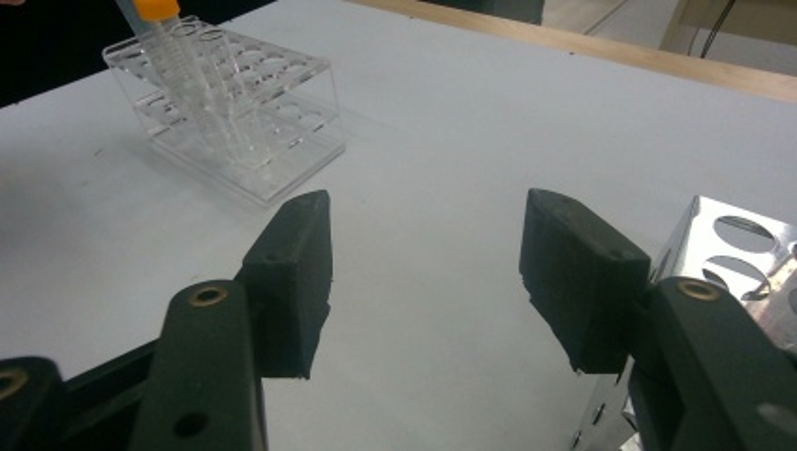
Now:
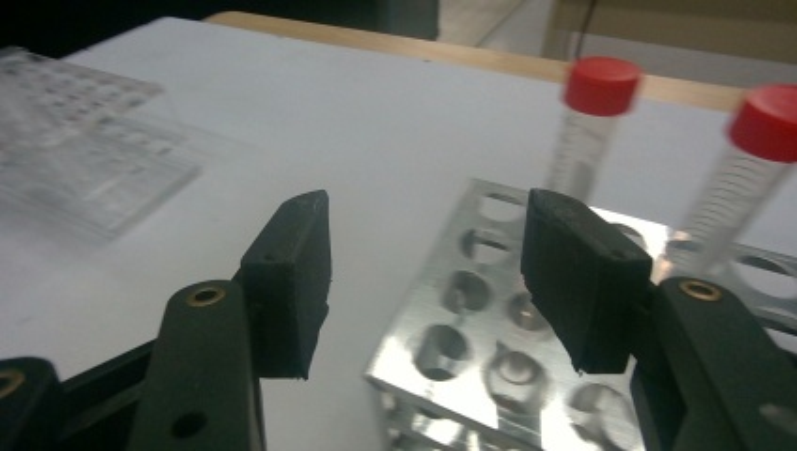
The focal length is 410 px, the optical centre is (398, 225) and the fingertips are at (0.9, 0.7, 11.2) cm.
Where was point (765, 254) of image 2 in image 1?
out of view
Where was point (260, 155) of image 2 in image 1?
[401, 138]
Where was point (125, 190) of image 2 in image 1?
[279, 162]
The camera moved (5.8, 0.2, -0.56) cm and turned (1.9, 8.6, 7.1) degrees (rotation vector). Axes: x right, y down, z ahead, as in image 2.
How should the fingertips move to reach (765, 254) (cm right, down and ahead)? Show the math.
Match in image 1: out of view, so can't triangulate
Estimated depth ≈ 14.2 cm
Right of the camera ≈ 12.9 cm
Down from the camera ≈ 1.0 cm
From the fingertips = (right, down, depth) - fingertips = (12.9, 1.0, 14.2) - (0.9, 0.7, 11.2) = (12.0, 0.3, 3.0) cm
Would closing now pinch that exact spot? no
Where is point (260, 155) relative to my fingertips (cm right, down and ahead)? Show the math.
Match in image 1: (401, 138)
Lens distortion: small
With the camera's turn undone = (401, 138) rotated by (-1.9, -8.6, -7.1) degrees = (329, 155)
Parallax in x = 329 - 260 = 69 px
Pixels from centre = 329 - 398 = -69 px
Depth = (focal length · move right - pixels from centre · move ahead) / parallax = (410 · 5.8 - (-69) · (-0.56)) / 69 = (2378 - 38.64) / 69 = 2339.36 / 69 = 33.9 cm
Right of the camera = (x - centre x) · depth / focal length = (260 - 398) · 33.9 / 410 = -11.4 cm
Down from the camera = (y - centre y) · depth / focal length = (155 - 225) · 33.9 / 410 = -5.8 cm
From the fingertips = (right, down, depth) - fingertips = (-11.4, -5.8, 33.9) - (0.9, 0.7, 11.2) = (-12.3, -6.5, 22.7) cm
Would closing now pinch that exact spot? no
